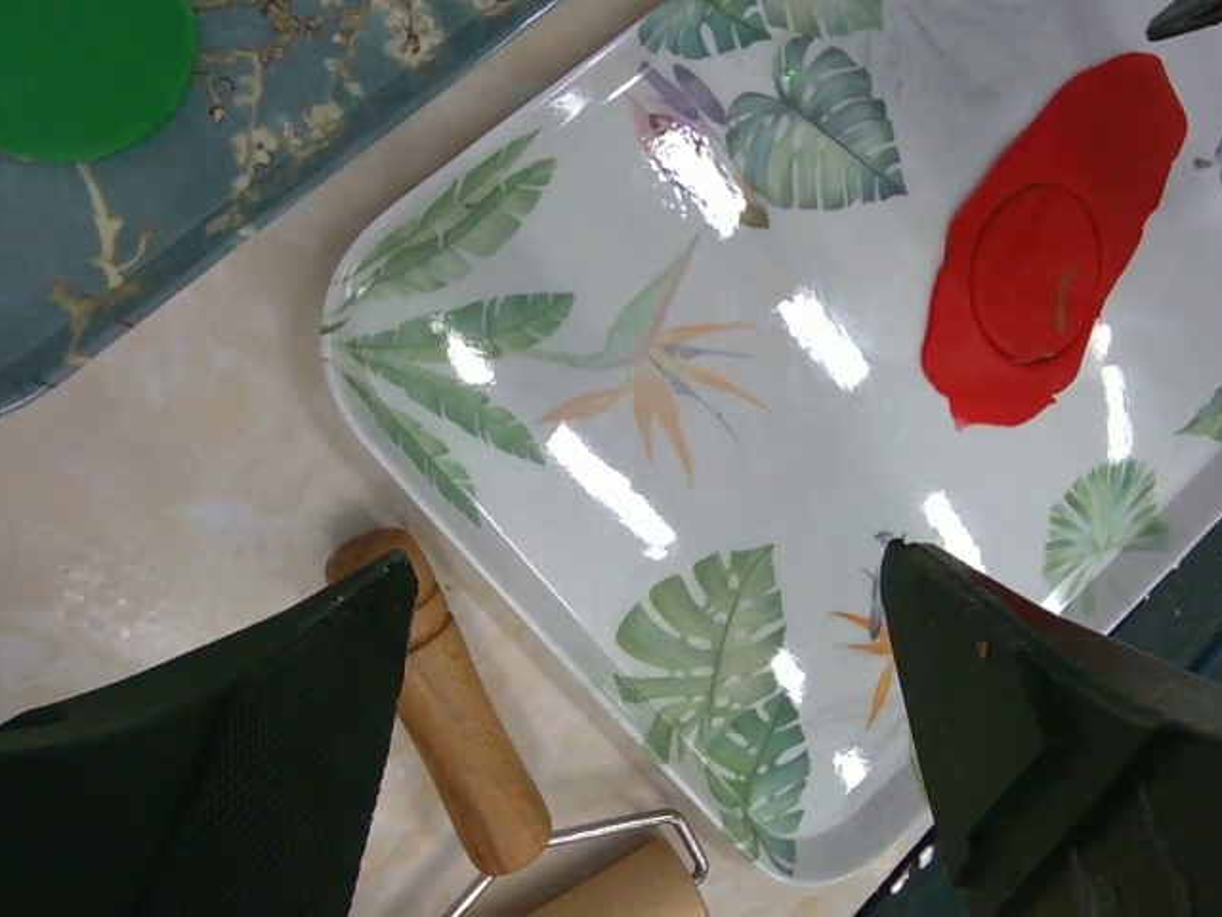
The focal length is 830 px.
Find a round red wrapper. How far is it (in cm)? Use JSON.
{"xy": [1045, 230], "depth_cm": 31.5}
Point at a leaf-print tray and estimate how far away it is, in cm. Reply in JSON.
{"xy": [629, 306], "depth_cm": 26.6}
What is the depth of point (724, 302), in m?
0.277
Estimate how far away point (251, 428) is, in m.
0.236
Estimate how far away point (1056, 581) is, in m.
0.361
